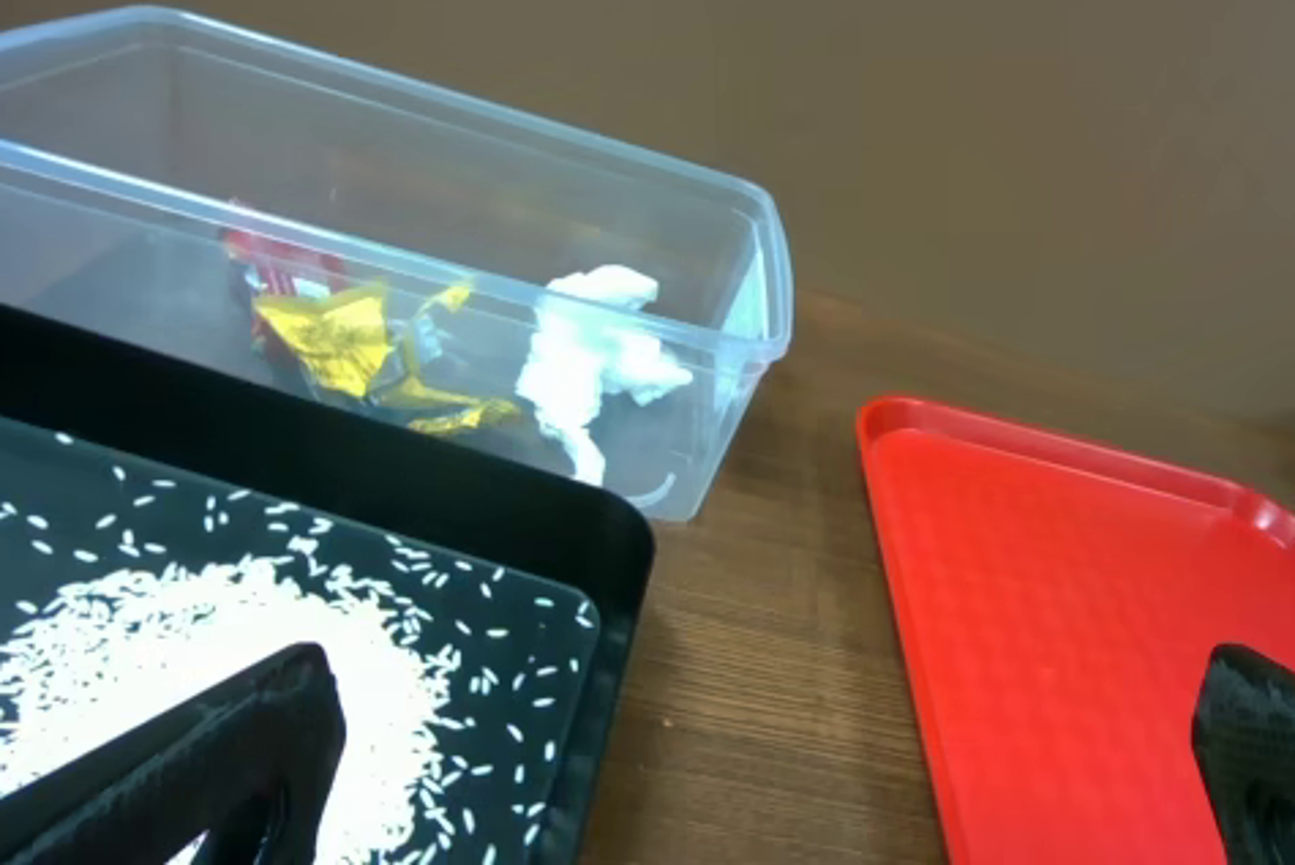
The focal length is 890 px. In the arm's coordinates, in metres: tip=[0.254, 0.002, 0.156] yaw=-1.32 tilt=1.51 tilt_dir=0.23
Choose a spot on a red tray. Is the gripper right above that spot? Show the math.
Red tray: pixel (1086, 560)
Going straight down, the gripper lands: below the image
Error right in the image ≈ 0.224 m
Error up in the image ≈ 0.282 m
Image right, in the arm's axes = (cos(yaw), sin(yaw)) = (cos(-1.32), sin(-1.32)) = (0.248, -0.969)
Image up, in the arm's axes = (-sin(yaw), cos(yaw)) = (0.969, 0.248)
Move = error right × image right + error up × image up = 0.224 × (0.248, -0.969) + 0.282 × (0.969, 0.248) = (0.329, -0.147) m
Target = tip + move = (0.254, 0.002) + (0.329, -0.147) = (0.583, -0.145) m
Distance to move = √(0.329² + (-0.147)²) = 0.360 m
Lined up (within 0.02 m)? 0.360 ≥ 0.02, so no
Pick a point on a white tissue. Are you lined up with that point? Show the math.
White tissue: pixel (590, 358)
Going straight down, the gripper lands: below the image
Error right in the image ≈ -0.039 m
Error up in the image ≈ 0.214 m
Image right, in the arm's axes = (cos(yaw), sin(yaw)) = (cos(-1.32), sin(-1.32)) = (0.248, -0.969)
Image up, in the arm's axes = (-sin(yaw), cos(yaw)) = (0.969, 0.248)
Move = error right × image right + error up × image up = -0.039 × (0.248, -0.969) + 0.214 × (0.969, 0.248) = (0.198, 0.091) m
Target = tip + move = (0.254, 0.002) + (0.198, 0.091) = (0.452, 0.093) m
Distance to move = √(0.198² + 0.091²) = 0.218 m
Lined up (within 0.02 m)? 0.218 ≥ 0.02, so no
